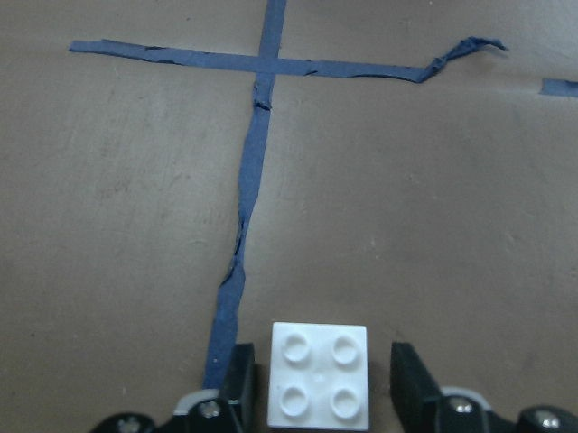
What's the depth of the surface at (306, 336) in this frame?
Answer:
0.140 m
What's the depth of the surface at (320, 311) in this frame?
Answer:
0.163 m
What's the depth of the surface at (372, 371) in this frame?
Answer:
0.154 m
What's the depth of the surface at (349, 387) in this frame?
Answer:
0.135 m
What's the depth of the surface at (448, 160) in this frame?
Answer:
0.189 m
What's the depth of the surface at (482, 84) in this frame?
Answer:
0.205 m
